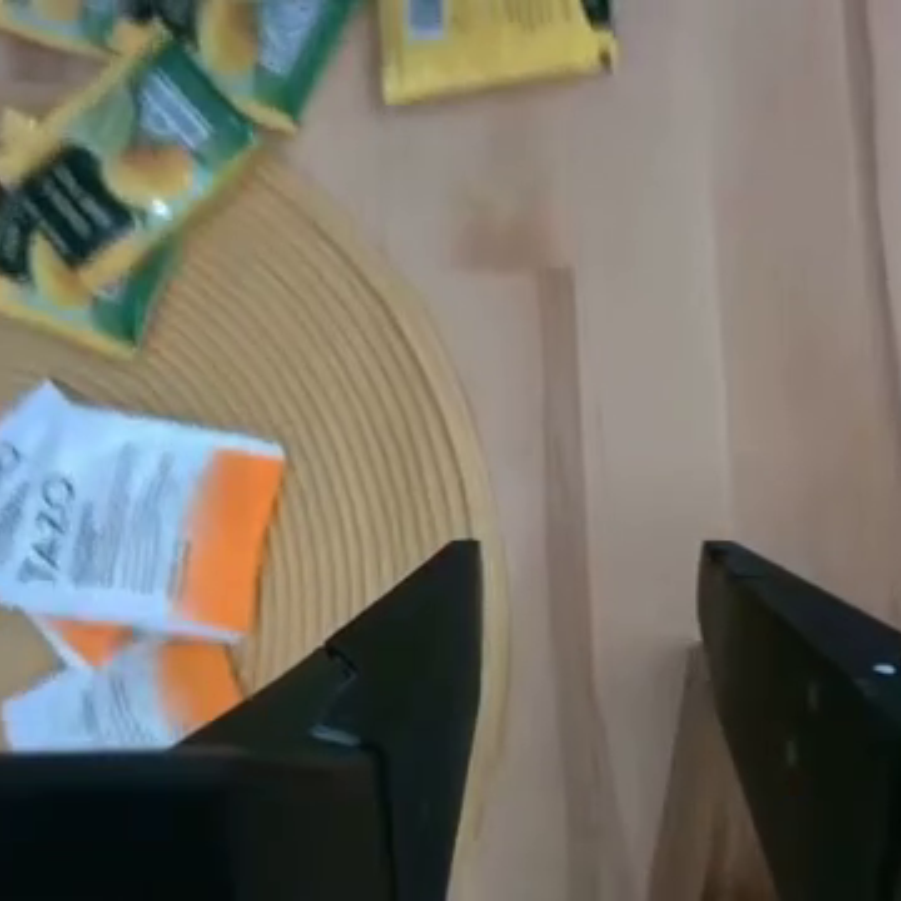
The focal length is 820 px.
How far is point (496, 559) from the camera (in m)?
0.251
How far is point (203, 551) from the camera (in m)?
0.257
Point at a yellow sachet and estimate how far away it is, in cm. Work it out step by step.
Position in the image: (464, 46)
Edge pixels: (384, 52), (616, 52)
Size in the image = 616 − 384 = 232 px
Actual size ≈ 7.6 cm
Depth = focal length × actual size ÷ size in the image = 820 × 7.6 ÷ 232 = 26.9 cm
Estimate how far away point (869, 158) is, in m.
0.245
